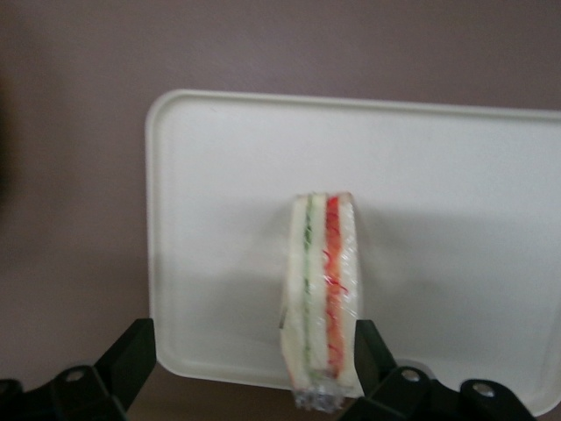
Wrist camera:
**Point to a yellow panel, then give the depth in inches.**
No yellow panel in view, so I can't say.

**Locate a sandwich and estimate the distance from the camera (inches).**
(321, 289), 9.4 in

